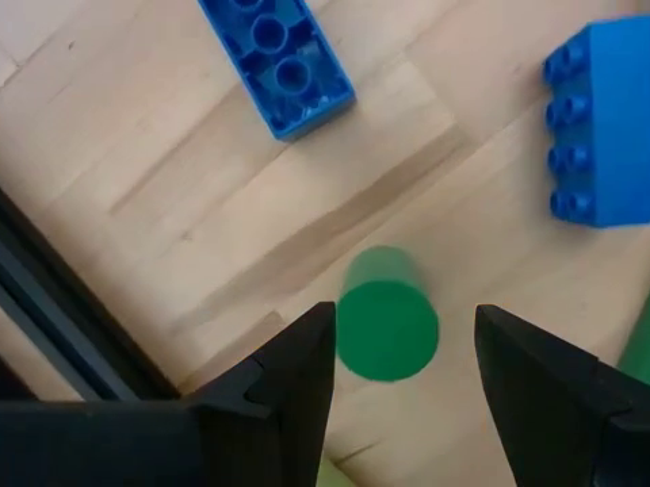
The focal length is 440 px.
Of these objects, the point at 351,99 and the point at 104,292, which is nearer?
the point at 351,99

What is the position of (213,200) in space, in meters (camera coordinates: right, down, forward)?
(-0.046, -0.018, 0.185)

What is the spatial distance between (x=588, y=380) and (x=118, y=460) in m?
0.06

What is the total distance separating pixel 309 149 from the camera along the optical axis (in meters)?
0.18

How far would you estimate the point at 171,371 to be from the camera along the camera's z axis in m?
0.20

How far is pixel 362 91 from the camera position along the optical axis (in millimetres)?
171

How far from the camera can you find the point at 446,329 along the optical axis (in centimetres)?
18.0

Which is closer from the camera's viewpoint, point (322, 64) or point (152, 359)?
point (322, 64)

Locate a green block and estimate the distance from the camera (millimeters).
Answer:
(386, 332), 125 millimeters

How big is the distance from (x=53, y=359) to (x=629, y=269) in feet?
0.77

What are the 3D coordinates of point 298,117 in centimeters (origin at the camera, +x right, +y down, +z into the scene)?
(-0.9, -4.6, 16.1)

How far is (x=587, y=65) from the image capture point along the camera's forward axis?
135 mm

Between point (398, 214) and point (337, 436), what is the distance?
101mm

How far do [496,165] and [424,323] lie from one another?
0.263ft

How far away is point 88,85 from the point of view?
0.605ft

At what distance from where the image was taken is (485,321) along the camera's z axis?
9.5cm

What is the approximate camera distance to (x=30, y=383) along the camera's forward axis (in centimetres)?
20.8
